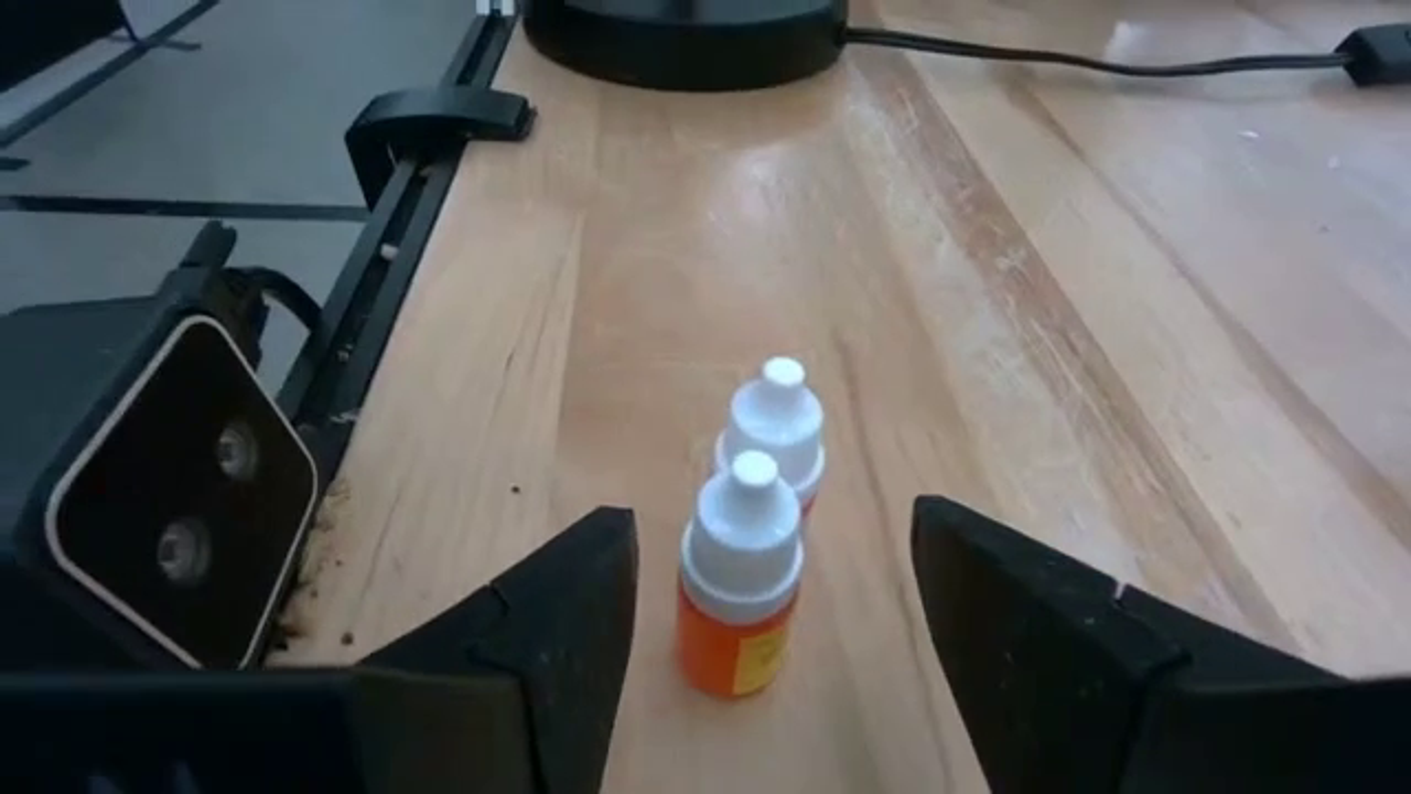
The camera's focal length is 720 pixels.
Operator: If you index the photo as a matrix with rows counted from the top, does the small white-capped bottle @ (777, 409) sit in a later row than the small orange bottle @ (741, 548)?
A: yes
B: no
Robot: B
Operator: Reading the image from its top edge downward, does the small orange bottle @ (741, 548) come after the small white-capped bottle @ (777, 409)?
A: no
B: yes
Robot: B
